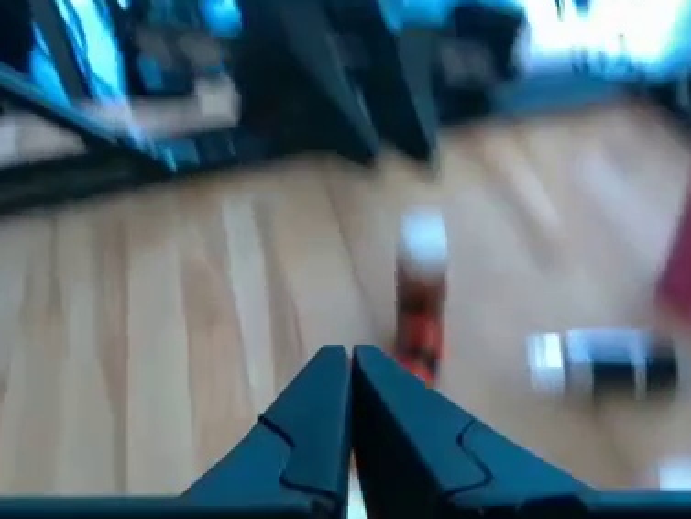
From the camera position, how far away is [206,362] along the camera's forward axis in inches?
16.92

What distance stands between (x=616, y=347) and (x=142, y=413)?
31.5 centimetres

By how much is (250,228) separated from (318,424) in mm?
470

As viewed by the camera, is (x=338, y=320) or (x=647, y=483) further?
(x=338, y=320)

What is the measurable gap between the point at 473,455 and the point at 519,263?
0.440 meters

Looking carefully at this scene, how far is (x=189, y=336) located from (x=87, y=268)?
0.130m

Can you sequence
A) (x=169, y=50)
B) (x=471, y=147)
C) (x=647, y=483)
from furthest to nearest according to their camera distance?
(x=471, y=147)
(x=647, y=483)
(x=169, y=50)

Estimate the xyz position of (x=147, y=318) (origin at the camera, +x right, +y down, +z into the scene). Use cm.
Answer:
(-15.6, 4.6, 46.0)

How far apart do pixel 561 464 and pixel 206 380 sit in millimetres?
239

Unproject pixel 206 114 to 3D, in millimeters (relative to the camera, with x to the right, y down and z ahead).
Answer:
(-156, -161, 659)

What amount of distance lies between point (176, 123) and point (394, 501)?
622mm

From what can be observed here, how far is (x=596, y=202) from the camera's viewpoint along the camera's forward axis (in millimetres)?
537

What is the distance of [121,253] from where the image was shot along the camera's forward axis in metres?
0.515

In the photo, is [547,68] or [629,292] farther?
[547,68]

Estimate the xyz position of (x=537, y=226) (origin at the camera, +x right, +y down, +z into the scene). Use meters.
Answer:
(0.163, -0.028, 0.520)

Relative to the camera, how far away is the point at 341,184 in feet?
1.875

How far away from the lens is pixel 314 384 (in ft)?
0.288

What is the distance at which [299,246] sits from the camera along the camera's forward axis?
51.3cm

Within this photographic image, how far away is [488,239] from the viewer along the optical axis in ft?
1.677

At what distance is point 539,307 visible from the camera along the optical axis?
457 millimetres

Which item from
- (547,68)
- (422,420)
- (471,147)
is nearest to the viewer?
(422,420)

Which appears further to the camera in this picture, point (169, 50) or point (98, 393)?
point (98, 393)

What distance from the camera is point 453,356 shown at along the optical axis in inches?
16.78
